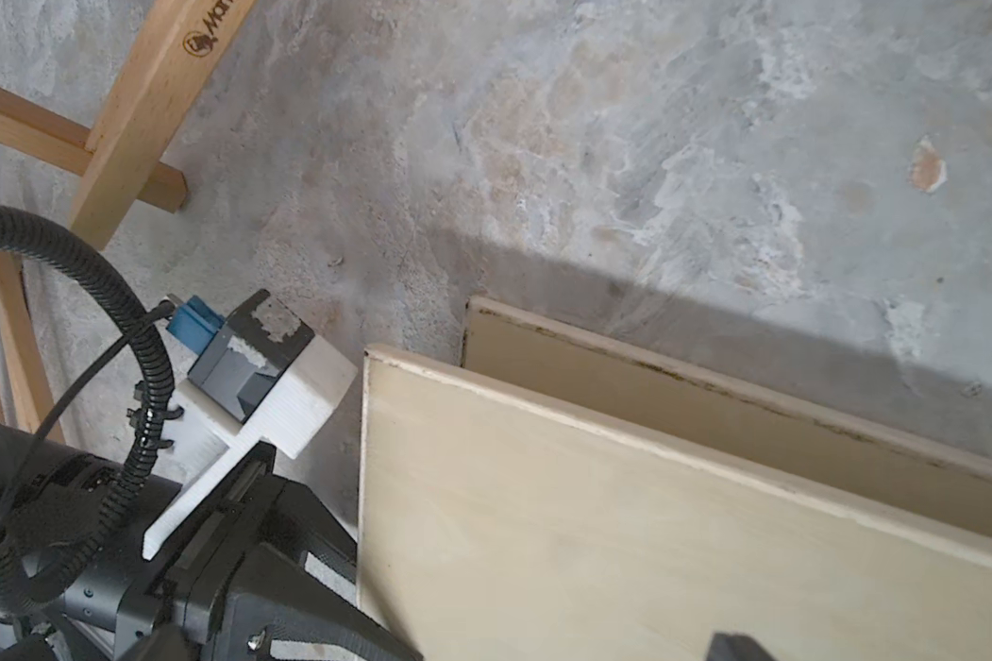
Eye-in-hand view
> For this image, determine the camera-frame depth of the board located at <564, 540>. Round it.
roughly 21 cm
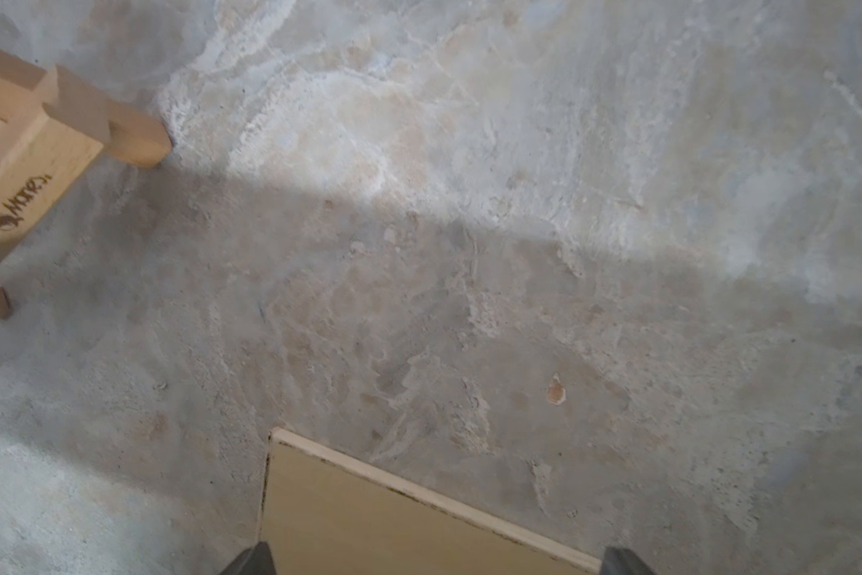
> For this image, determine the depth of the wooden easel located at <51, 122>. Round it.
roughly 14 cm
